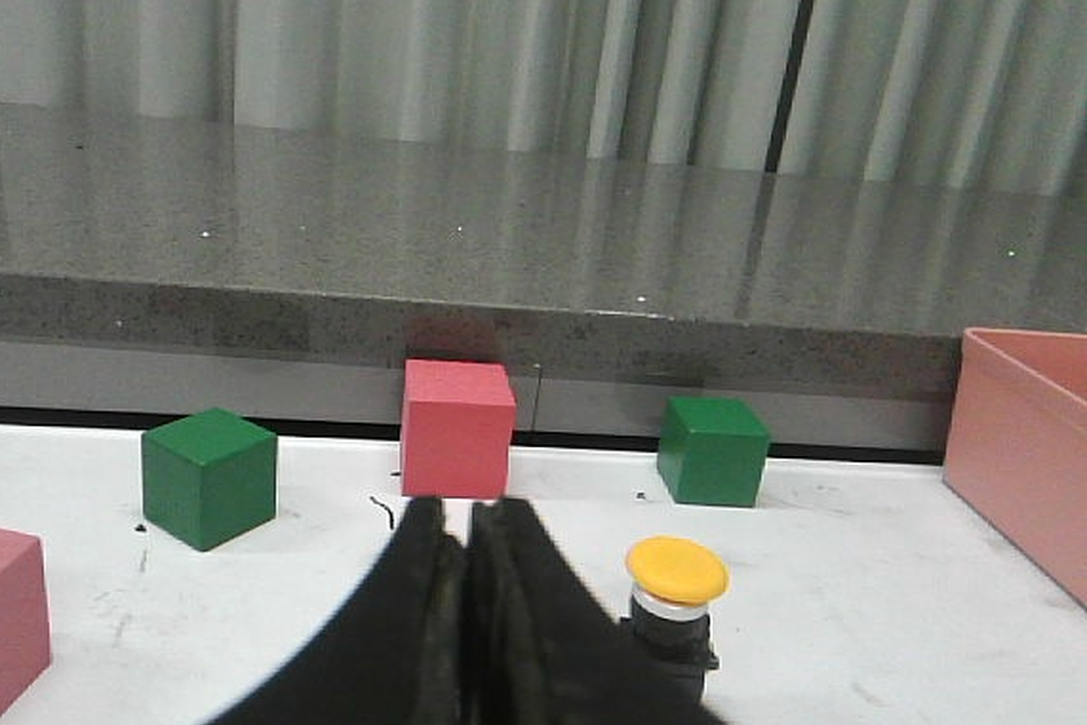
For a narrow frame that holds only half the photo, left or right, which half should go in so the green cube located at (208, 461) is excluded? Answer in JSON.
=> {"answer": "right"}
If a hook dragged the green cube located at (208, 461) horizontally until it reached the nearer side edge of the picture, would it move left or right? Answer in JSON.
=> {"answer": "left"}
